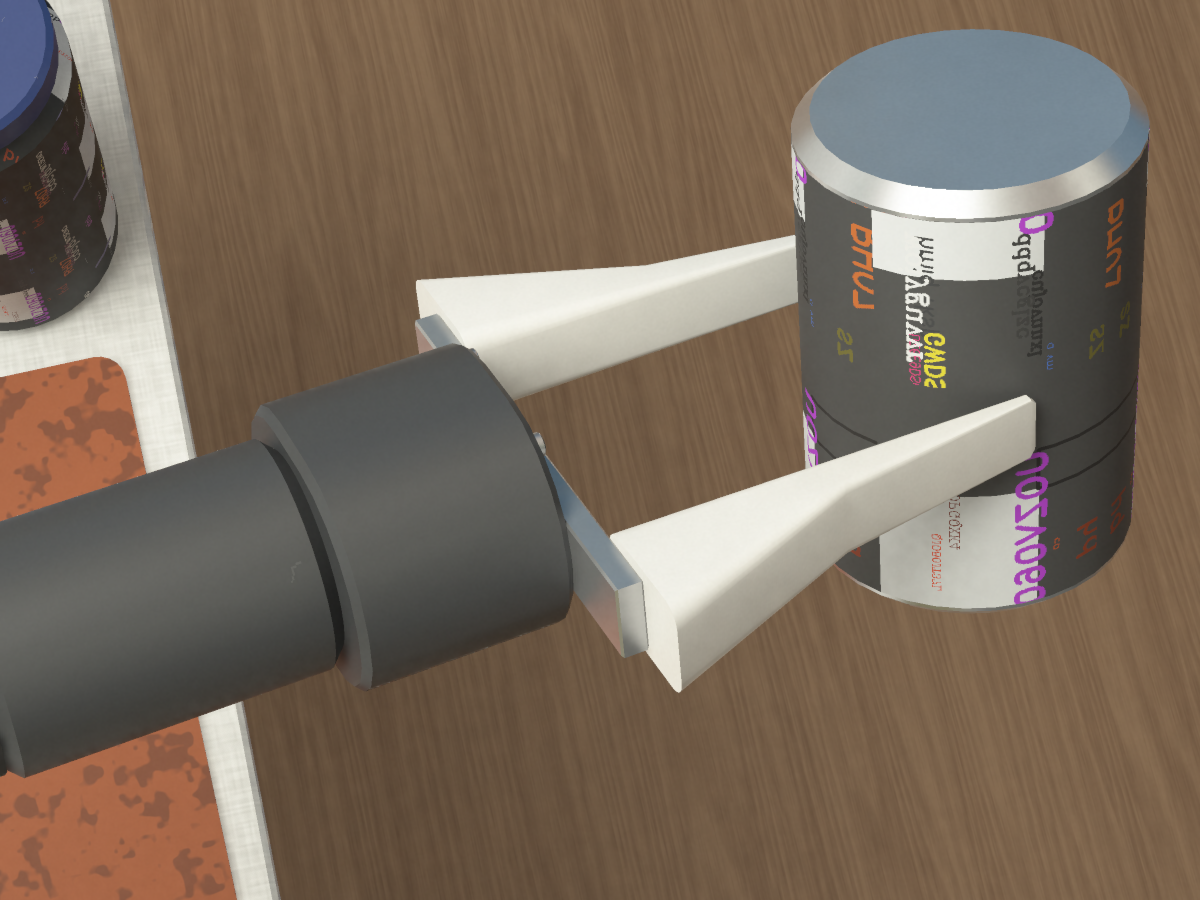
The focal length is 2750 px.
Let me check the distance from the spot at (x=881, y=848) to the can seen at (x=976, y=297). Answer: 124 cm
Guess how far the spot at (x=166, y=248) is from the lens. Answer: I'd say 186 cm.
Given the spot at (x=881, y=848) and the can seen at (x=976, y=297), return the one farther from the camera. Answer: the spot at (x=881, y=848)
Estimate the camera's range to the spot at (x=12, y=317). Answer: About 93 cm.
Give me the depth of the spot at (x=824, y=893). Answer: The spot at (x=824, y=893) sits about 174 cm away.
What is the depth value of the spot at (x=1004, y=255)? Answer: The spot at (x=1004, y=255) sits about 55 cm away.
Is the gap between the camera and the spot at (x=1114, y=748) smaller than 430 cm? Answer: Yep
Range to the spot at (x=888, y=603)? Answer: About 180 cm.
